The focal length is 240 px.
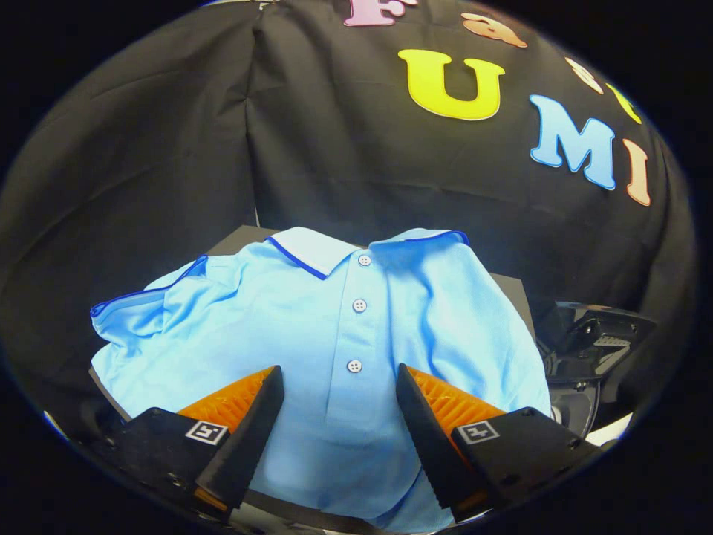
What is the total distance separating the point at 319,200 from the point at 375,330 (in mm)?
662

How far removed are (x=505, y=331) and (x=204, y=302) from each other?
0.240 metres

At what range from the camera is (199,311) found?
173 mm

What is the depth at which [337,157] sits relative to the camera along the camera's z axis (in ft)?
2.155

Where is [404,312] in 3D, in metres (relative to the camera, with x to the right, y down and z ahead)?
(0.036, 0.038, 0.176)

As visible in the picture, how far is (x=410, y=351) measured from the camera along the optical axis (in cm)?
15.4

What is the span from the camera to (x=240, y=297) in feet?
0.628

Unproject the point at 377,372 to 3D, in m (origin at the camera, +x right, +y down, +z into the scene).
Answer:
(0.014, 0.078, 0.144)

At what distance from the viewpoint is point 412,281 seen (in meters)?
0.198

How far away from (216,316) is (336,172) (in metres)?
0.640

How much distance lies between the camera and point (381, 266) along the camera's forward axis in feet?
0.692

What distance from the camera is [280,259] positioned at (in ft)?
0.751

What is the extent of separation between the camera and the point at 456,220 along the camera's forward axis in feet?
2.384

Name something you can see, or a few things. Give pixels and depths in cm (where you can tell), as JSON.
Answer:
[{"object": "light blue polo shirt", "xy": [324, 334]}, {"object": "dark tabletop", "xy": [510, 286], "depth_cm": 25.0}]

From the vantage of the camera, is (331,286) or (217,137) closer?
(331,286)

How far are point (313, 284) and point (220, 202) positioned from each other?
63.5 cm

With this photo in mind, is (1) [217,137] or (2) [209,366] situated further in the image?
(1) [217,137]

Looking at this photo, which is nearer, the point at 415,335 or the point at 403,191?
the point at 415,335
